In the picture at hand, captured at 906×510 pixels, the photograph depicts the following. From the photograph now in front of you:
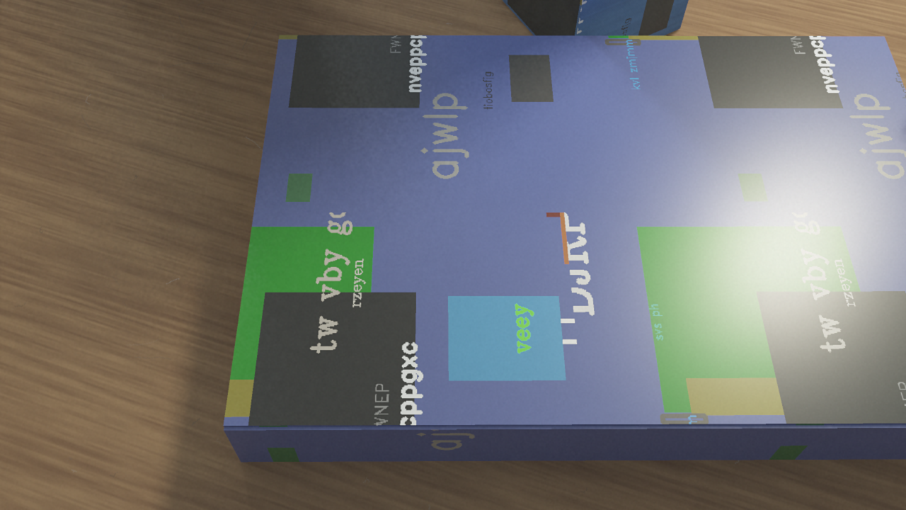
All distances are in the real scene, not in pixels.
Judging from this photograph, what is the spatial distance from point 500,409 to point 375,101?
0.130 meters

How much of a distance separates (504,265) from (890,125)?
0.156 metres

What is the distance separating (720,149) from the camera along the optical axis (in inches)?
12.43

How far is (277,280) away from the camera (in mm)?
284

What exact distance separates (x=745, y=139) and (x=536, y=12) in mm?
109

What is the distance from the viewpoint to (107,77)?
0.369 metres

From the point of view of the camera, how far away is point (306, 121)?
321 mm

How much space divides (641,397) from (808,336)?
0.058 metres

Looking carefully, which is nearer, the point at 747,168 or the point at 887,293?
the point at 887,293

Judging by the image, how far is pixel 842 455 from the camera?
0.911 ft

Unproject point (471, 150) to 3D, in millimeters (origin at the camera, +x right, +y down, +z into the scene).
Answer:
(6, -37, 314)

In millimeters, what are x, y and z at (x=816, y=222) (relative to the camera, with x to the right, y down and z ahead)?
(123, -11, 298)

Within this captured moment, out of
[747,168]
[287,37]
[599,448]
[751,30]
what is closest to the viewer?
[599,448]

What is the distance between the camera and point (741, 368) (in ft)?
0.879

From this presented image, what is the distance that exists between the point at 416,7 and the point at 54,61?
15.7 centimetres

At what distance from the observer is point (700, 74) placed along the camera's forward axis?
0.336 m

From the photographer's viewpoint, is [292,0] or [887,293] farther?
[292,0]

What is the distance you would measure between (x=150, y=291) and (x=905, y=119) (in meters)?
0.282

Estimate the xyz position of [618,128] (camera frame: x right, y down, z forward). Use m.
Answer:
(0.060, -0.046, 0.321)

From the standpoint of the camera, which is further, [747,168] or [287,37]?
[287,37]

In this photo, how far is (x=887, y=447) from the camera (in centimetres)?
27.2

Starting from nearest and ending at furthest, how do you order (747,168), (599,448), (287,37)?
(599,448) < (747,168) < (287,37)

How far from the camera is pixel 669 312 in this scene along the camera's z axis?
0.914 feet
